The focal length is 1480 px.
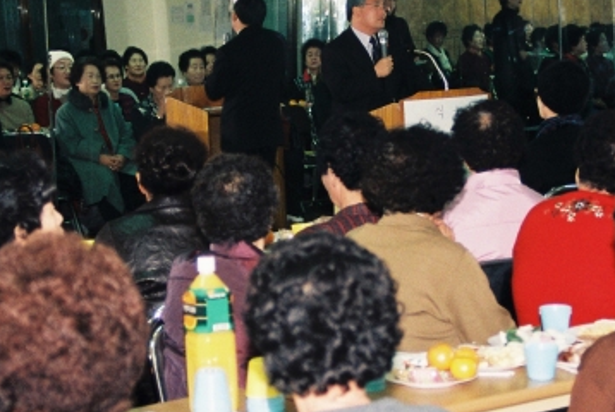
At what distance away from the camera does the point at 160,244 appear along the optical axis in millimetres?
4801

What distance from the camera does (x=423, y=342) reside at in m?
4.06

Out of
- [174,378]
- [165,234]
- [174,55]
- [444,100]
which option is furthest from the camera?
[174,55]

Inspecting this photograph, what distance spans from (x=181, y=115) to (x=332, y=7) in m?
1.59

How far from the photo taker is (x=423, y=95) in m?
9.01

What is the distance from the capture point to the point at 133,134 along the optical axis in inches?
398

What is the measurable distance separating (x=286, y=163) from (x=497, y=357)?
21.6 ft

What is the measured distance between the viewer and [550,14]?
1093cm

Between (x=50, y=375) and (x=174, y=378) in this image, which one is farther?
(x=174, y=378)

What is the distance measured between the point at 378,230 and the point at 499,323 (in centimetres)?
43

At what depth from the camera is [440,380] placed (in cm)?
362

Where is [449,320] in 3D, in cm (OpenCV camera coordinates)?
(39, 32, 407)

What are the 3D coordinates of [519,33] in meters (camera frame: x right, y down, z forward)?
(1.56, -1.27, 10.88)

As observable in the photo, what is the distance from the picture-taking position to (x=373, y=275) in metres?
2.52

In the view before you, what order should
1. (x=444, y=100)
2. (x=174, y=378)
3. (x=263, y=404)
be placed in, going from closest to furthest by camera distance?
(x=263, y=404) → (x=174, y=378) → (x=444, y=100)

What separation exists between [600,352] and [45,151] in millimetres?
7228

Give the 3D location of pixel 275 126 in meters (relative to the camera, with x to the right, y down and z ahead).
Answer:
(-0.19, -0.48, 8.82)

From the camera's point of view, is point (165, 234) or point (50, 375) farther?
point (165, 234)

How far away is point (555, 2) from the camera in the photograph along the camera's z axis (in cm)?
1093

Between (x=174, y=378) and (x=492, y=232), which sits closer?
(x=174, y=378)

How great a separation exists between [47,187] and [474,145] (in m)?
1.96

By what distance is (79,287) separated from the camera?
2057 millimetres
